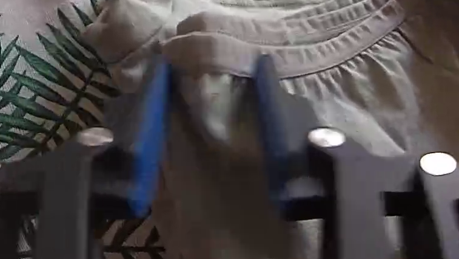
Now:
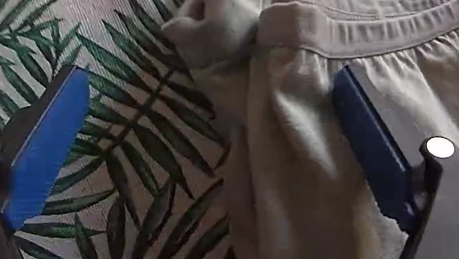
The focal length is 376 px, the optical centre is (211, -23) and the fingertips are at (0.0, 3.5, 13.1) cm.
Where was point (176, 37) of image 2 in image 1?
[92, 40]
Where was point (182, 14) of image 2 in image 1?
[97, 21]
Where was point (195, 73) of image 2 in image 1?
[111, 70]
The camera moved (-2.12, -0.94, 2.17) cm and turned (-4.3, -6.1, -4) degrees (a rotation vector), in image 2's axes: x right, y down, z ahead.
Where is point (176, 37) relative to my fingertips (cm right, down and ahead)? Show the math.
In image 1: (92, 40)
Lens distortion: too large to triangulate
Estimated depth ≈ 13.7 cm
Right of the camera = (x − centre x) × depth ÷ focal length = (176 − 211) × 13.7 ÷ 376 = -1.3 cm
Down from the camera = (y − centre y) × depth ÷ focal length = (37 − (-23)) × 13.7 ÷ 376 = 2.2 cm
From the fingertips = (right, down, depth) − fingertips = (-1.3, 2.2, 13.7) − (0.0, 3.5, 13.1) = (-1.3, -1.3, 0.6) cm
Between the fingers? maybe
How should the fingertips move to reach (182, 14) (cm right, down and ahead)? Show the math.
In image 1: (97, 21)
Lens distortion: too large to triangulate
Estimated depth ≈ 14.0 cm
Right of the camera = (x − centre x) × depth ÷ focal length = (182 − 211) × 14.0 ÷ 376 = -1.1 cm
Down from the camera = (y − centre y) × depth ÷ focal length = (14 − (-23)) × 14.0 ÷ 376 = 1.4 cm
From the fingertips = (right, down, depth) − fingertips = (-1.1, 1.4, 14.0) − (0.0, 3.5, 13.1) = (-1.1, -2.1, 0.9) cm
Between the fingers? maybe
